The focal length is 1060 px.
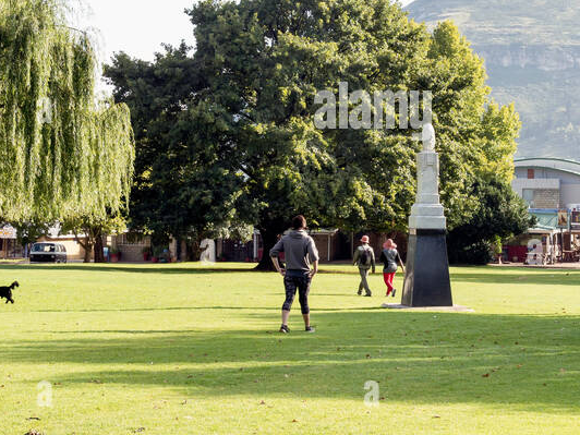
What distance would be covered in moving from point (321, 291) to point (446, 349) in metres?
18.6

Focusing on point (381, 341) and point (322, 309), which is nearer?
point (381, 341)

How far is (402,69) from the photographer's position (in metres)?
59.6

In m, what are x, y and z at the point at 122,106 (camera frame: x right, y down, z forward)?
(-5.78, -3.88, 37.38)

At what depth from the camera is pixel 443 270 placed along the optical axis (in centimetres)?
2846

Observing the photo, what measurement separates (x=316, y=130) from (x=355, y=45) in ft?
19.8

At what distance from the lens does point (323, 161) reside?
5477 cm

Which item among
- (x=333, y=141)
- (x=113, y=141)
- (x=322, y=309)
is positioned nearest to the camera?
(x=322, y=309)

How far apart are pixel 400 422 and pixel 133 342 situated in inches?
366

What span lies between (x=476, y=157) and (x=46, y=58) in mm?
36999

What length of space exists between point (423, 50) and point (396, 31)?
6.69 feet

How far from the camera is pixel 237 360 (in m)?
16.7

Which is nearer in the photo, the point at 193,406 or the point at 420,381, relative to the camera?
the point at 193,406

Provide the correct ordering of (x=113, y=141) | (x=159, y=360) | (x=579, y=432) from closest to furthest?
(x=579, y=432) < (x=159, y=360) < (x=113, y=141)

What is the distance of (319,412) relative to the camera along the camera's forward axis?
1178 centimetres

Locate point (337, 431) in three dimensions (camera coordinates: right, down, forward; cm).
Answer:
(48, 211, 1067)

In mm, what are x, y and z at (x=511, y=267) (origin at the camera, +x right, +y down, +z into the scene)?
(16171, 3658, 76764)

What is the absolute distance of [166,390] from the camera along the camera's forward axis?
531 inches

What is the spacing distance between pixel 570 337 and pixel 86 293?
18.3 m

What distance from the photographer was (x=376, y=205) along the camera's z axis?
186 ft

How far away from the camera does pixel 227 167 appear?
5640 centimetres

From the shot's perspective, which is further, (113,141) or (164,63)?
(164,63)

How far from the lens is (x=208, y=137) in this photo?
184 ft
